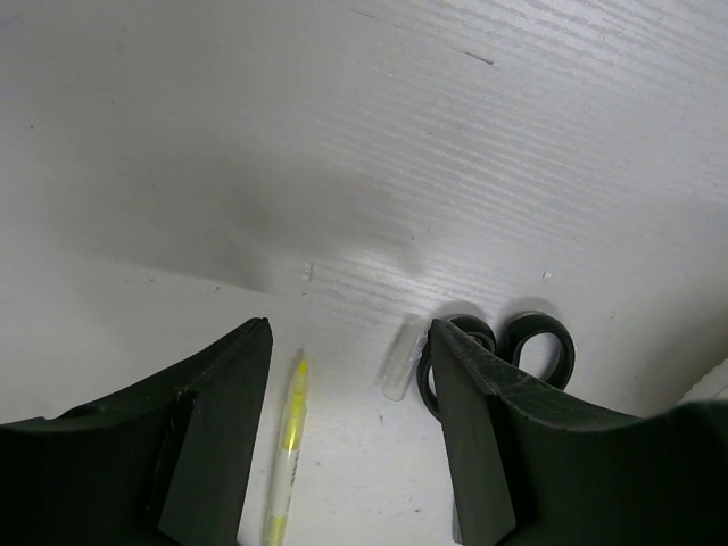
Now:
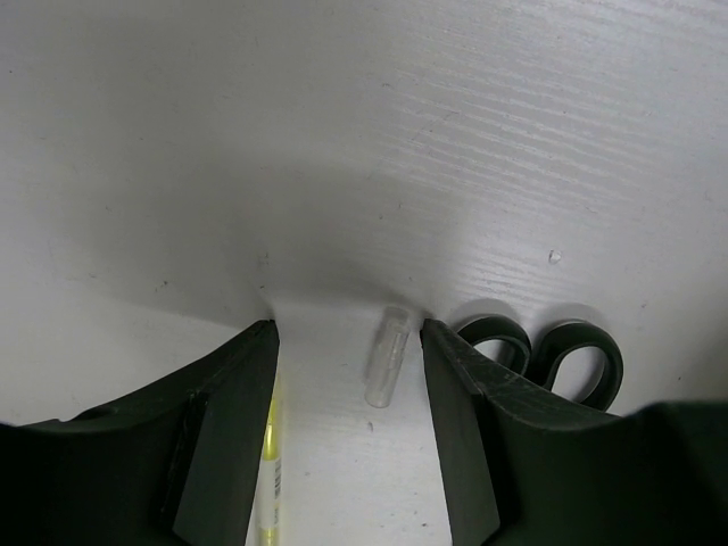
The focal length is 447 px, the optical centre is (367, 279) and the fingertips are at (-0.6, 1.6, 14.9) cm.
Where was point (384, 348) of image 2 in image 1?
[403, 349]
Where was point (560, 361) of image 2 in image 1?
[521, 346]
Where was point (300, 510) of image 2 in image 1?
[308, 498]
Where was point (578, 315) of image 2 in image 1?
[537, 308]
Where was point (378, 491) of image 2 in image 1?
[380, 480]
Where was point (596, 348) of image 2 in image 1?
[552, 334]
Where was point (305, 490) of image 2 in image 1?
[314, 479]
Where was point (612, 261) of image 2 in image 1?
[586, 277]
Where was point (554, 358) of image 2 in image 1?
[516, 345]
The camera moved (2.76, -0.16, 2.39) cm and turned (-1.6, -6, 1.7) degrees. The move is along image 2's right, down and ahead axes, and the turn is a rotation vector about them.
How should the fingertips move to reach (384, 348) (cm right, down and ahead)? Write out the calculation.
Match in image 1: (403, 349)
Lens distortion: small
Without the rotation = (403, 349) rotated by (1.6, 6, -1.7) degrees = (452, 335)
Parallax in x = 452 − 384 = 68 px
Pixels from centre = 452 − 367 = 85 px
Depth = (focal length × move right − pixels from centre × move ahead) / parallax = (447 × 2.76 − 85 × 2.39) / 68 = (1233.72 − 203.15) / 68 = 1030.57 / 68 = 15.2 cm
Right of the camera = (x − centre x) × depth / focal length = (384 − 367) × 15.2 / 447 = 0.6 cm
Down from the camera = (y − centre y) × depth / focal length = (348 − 279) × 15.2 / 447 = 2.3 cm
From the fingertips = (right, down, depth) − fingertips = (0.6, 2.3, 15.2) − (-0.6, 1.6, 14.9) = (1.2, 0.7, 0.3) cm
Between the fingers? yes
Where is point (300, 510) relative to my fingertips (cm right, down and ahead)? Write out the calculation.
Match in image 1: (308, 498)
Lens distortion: small
Without the rotation = (308, 498) rotated by (1.6, 6, -1.7) degrees = (362, 482)
Parallax in x = 362 − 300 = 62 px
Pixels from centre = 362 − 367 = -5 px
Depth = (focal length × move right − pixels from centre × move ahead) / parallax = (447 × 2.76 − (-5) × 2.39) / 62 = (1233.72 − (-11.95)) / 62 = 1245.67 / 62 = 20.1 cm
Right of the camera = (x − centre x) × depth / focal length = (300 − 367) × 20.1 / 447 = -3.0 cm
Down from the camera = (y − centre y) × depth / focal length = (510 − 279) × 20.1 / 447 = 10.4 cm
From the fingertips = (right, down, depth) − fingertips = (-3.0, 10.4, 20.1) − (-0.6, 1.6, 14.9) = (-2.4, 8.8, 5.2) cm
Between the fingers? no
